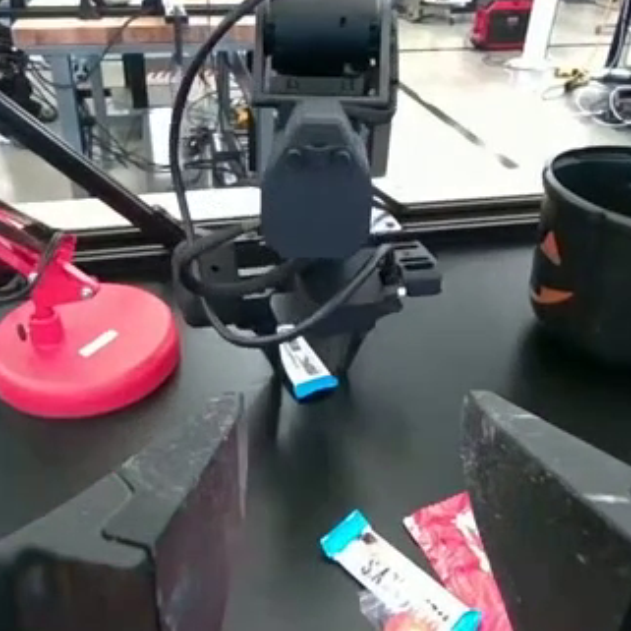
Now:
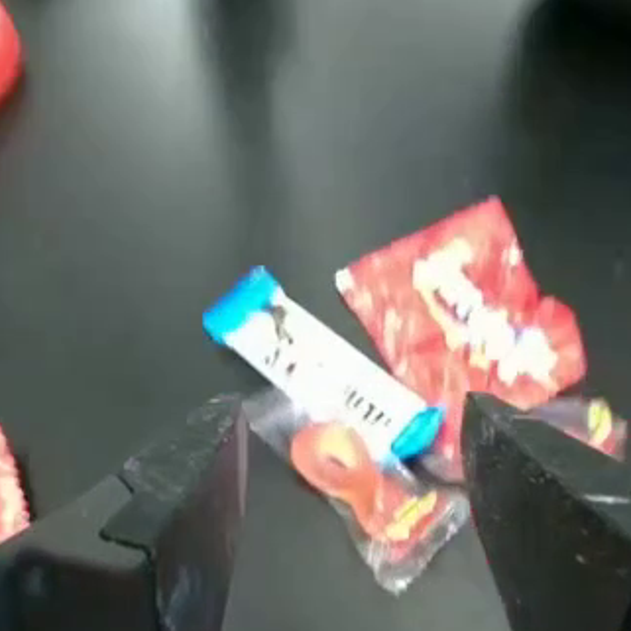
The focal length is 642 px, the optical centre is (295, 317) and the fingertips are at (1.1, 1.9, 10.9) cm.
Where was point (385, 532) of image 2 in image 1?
out of view
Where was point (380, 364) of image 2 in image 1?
[437, 580]
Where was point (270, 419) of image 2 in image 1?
[370, 609]
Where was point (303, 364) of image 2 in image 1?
[387, 577]
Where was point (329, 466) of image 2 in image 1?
out of view
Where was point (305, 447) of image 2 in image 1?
[393, 628]
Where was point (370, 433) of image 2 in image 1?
[435, 623]
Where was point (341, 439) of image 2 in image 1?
[416, 624]
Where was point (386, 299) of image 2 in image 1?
[439, 537]
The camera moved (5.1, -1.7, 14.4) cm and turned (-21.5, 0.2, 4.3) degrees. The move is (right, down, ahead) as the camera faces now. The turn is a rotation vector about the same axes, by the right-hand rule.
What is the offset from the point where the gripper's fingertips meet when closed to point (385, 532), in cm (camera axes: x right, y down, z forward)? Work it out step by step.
Same point in image 1: out of view, so can't triangulate
Estimated depth ≈ 19.3 cm
Right of the camera = (x - centre x) × depth / focal length = (385 - 295) × 19.3 / 642 = 2.7 cm
Down from the camera = (y - centre y) × depth / focal length = (532 - 317) × 19.3 / 642 = 6.5 cm
From the fingertips = (right, down, depth) - fingertips = (2.7, 6.5, 19.3) - (1.1, 1.9, 10.9) = (1.6, 4.6, 8.4) cm
Would closing now pinch that exact spot? no
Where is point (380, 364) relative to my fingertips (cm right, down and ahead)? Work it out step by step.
Same point in image 1: (437, 580)
Lens distortion: small
Without the rotation = (437, 580) rotated by (21.5, -0.2, -4.3) degrees = (434, 316)
Disparity in x = 434 - 380 = 54 px
Pixels from centre = 434 - 295 = 139 px
Depth = (focal length × move right - pixels from centre × move ahead) / disparity = (642 × 5.1 - 139 × 14.4) / 54 = (3274.2 - 2001.6) / 54 = 1272.6 / 54 = 23.6 cm
Right of the camera = (x - centre x) × depth / focal length = (380 - 295) × 23.6 / 642 = 3.1 cm
Down from the camera = (y - centre y) × depth / focal length = (364 - 317) × 23.6 / 642 = 1.7 cm
From the fingertips = (right, down, depth) - fingertips = (3.1, 1.7, 23.6) - (1.1, 1.9, 10.9) = (2.0, -0.2, 12.7) cm
Would closing now pinch that exact spot? no
